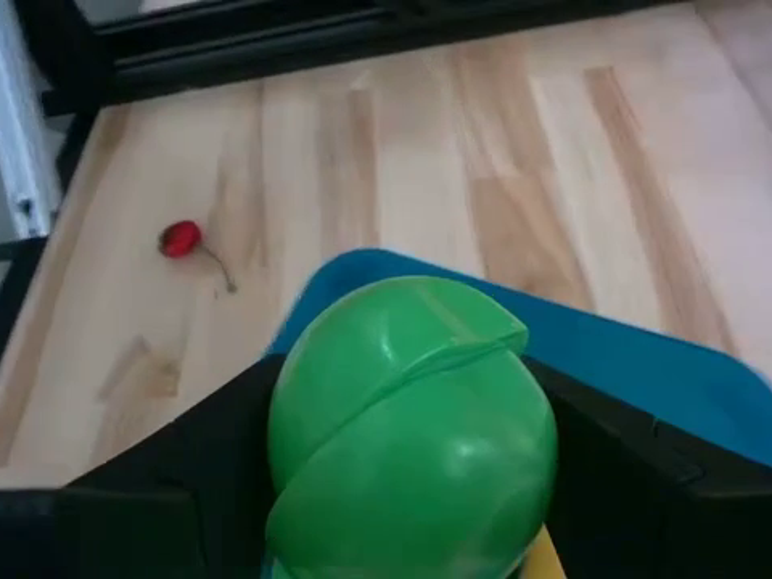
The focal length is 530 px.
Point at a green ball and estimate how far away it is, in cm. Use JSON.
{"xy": [412, 436], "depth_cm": 7.1}
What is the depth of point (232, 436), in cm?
7.0
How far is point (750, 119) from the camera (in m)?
0.242
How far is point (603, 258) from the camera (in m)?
0.219
